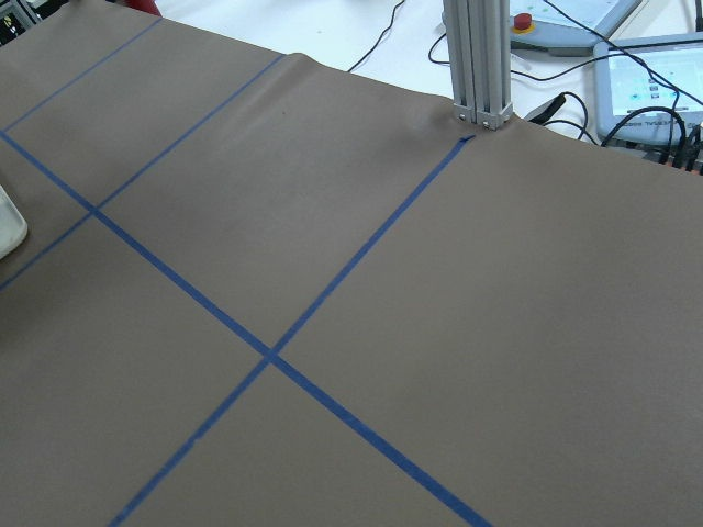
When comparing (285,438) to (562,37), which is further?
(562,37)

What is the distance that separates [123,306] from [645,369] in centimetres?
54.1

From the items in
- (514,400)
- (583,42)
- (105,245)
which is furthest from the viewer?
(583,42)

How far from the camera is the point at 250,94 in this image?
31.68 inches

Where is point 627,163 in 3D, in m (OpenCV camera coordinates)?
(0.290, -0.104, 0.536)

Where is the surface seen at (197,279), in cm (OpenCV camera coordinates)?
(-18.2, 2.1, 59.5)

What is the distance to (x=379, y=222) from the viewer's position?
0.575 metres

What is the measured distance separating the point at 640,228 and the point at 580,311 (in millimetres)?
111

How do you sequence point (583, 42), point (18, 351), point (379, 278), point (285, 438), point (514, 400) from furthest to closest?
point (583, 42)
point (18, 351)
point (379, 278)
point (285, 438)
point (514, 400)

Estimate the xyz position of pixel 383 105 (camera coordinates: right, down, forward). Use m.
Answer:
(0.043, -0.215, 0.701)

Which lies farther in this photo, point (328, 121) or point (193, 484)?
point (328, 121)

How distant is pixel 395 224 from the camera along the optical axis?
0.566 metres

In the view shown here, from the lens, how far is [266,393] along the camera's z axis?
1.580 ft

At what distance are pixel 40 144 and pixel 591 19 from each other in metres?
0.954

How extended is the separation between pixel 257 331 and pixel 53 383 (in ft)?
0.783

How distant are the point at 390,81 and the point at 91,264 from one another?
579mm

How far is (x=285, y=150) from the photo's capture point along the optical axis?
0.696 meters

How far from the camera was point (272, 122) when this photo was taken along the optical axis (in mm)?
745

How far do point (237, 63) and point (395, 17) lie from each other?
367 mm

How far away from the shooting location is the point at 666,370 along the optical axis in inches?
15.89

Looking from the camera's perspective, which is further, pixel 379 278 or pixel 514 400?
pixel 379 278

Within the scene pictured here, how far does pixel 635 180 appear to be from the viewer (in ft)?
1.705

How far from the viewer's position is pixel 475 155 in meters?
0.599
